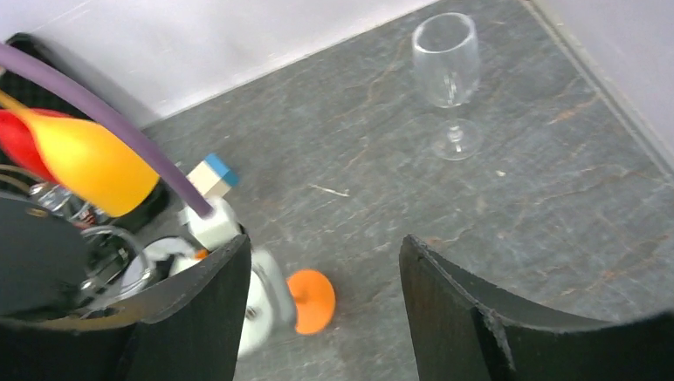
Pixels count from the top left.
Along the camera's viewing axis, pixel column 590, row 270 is 38.9 cm out.
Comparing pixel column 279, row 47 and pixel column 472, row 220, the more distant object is pixel column 279, row 47.
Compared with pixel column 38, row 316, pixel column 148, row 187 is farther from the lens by 26.8 cm.
